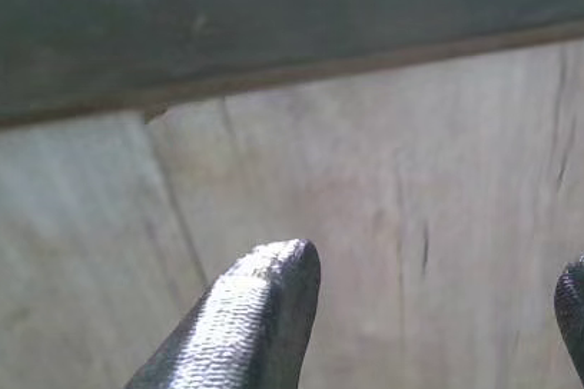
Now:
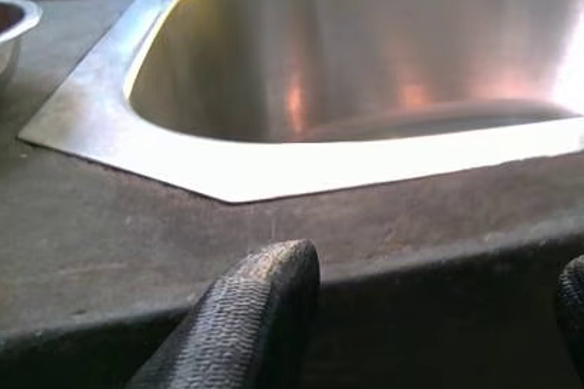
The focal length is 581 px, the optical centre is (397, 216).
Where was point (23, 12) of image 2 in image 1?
out of view
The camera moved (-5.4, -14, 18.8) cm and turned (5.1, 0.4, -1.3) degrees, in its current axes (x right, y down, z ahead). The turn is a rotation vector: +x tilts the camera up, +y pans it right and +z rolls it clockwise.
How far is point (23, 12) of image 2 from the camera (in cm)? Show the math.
In image 1: out of view, so can't triangulate
Depth ~ 23.3 cm
